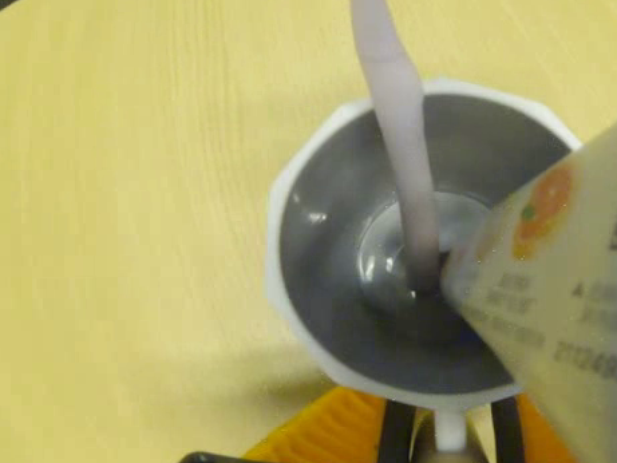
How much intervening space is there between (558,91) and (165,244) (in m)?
0.267

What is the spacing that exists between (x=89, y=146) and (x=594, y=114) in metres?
0.343

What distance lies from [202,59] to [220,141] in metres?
0.072

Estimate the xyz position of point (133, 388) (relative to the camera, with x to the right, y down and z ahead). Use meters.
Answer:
(-0.118, 0.113, 0.241)

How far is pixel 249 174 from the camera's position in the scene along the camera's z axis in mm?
245

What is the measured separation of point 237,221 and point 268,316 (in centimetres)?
6.1

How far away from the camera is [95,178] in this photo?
26.4 cm

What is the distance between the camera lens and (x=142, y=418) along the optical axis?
0.238 metres

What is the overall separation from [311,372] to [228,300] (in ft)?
0.204

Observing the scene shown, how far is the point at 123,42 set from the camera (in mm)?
282

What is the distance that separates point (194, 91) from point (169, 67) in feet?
0.115

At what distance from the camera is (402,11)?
249mm

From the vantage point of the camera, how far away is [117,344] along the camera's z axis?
9.71 inches

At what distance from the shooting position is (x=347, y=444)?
0.097m

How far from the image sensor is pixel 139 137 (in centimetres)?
26.3

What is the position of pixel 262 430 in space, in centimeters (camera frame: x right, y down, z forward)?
(-3.4, 12.7, 22.1)

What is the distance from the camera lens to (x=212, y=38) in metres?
0.267

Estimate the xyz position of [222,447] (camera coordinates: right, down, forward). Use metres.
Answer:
(-0.062, 0.145, 0.224)
